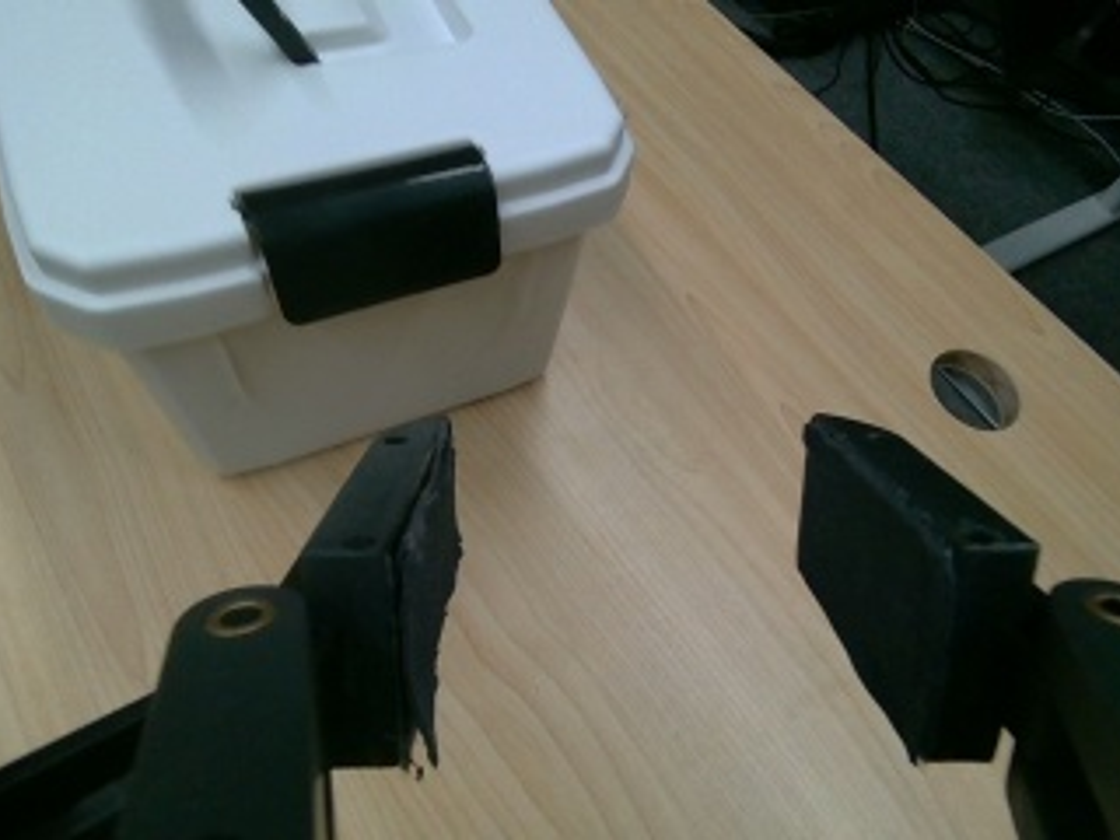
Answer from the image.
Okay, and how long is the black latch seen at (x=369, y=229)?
6.5 cm
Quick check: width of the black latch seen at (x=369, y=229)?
3.7 cm
